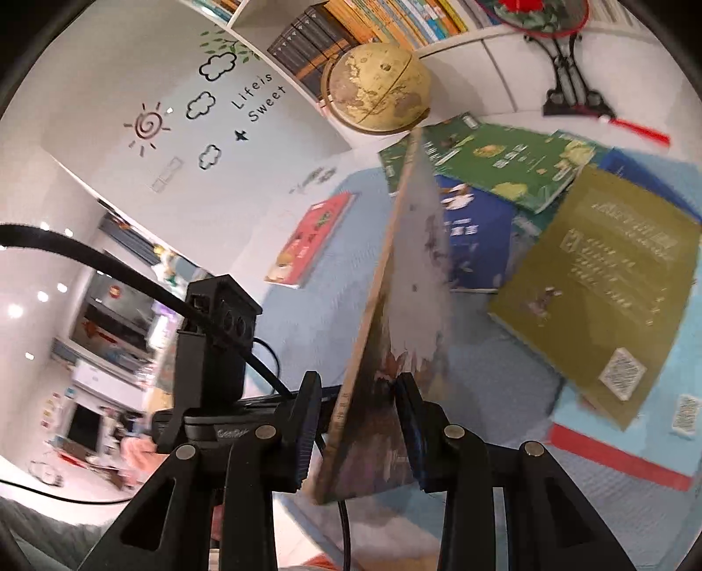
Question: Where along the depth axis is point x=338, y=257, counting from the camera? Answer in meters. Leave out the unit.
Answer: 0.441

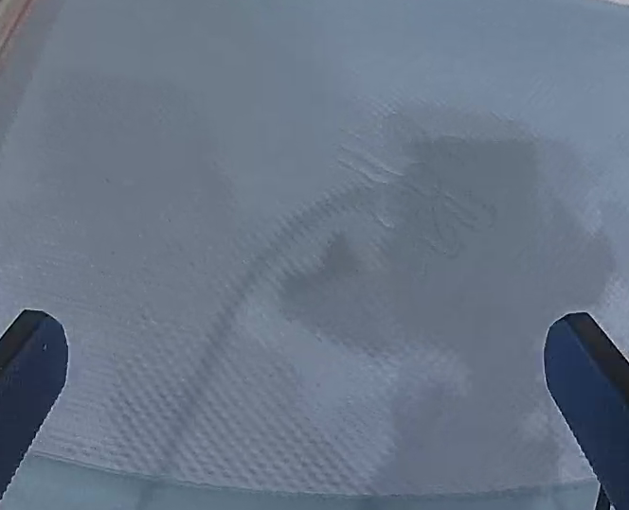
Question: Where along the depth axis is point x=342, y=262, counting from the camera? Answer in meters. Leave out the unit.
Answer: 0.353

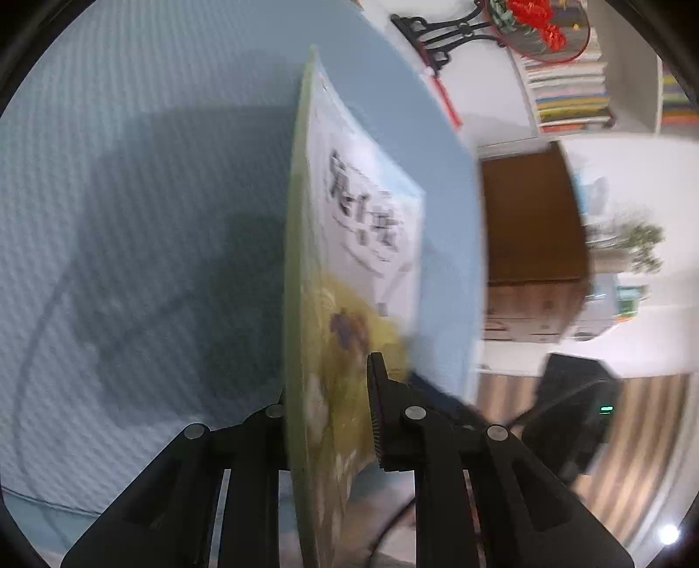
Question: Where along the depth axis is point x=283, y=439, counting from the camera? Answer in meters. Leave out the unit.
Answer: 0.070

